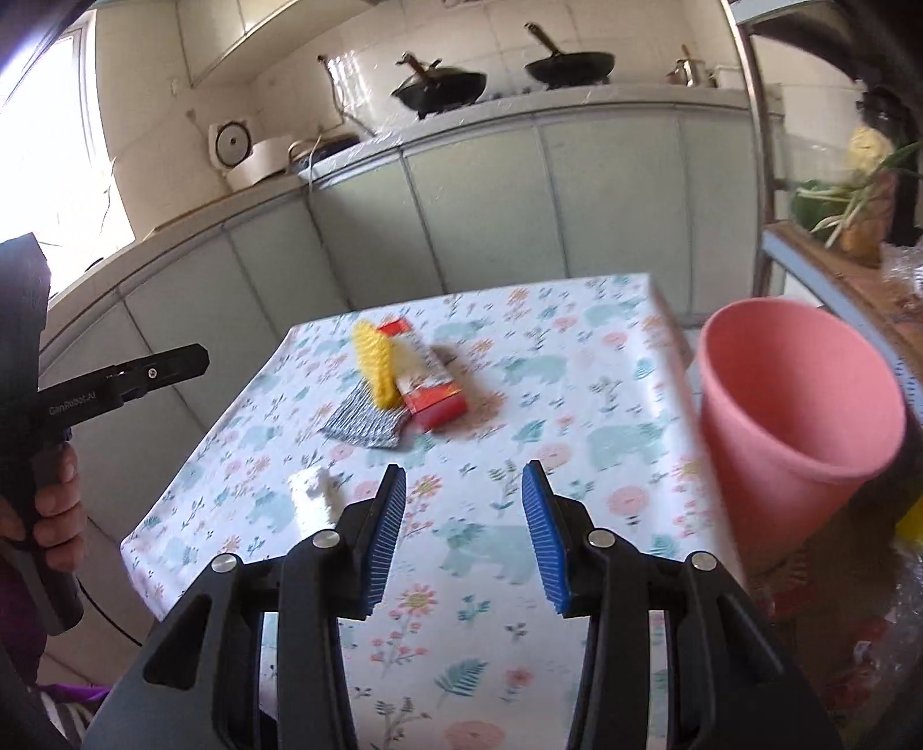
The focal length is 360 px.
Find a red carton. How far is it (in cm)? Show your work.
Position in the image: (434, 397)
Edge pixels: (395, 383), (439, 361)
Apparent span = √((439 − 395)² + (383 − 361)²) = 49 px
Physical span ≈ 4.0 cm
Depth = focal length × physical span ÷ apparent span = 360 × 4.0 ÷ 49 = 29.4 cm
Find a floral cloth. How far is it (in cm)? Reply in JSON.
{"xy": [569, 373], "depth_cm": 28.9}
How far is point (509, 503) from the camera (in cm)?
20.8
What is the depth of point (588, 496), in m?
0.194
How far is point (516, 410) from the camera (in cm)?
27.3
